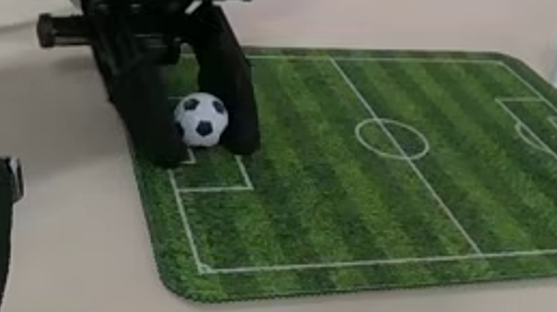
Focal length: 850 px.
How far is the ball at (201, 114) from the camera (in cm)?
34.6
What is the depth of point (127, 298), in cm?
26.9
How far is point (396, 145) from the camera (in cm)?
38.3
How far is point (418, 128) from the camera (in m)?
0.402
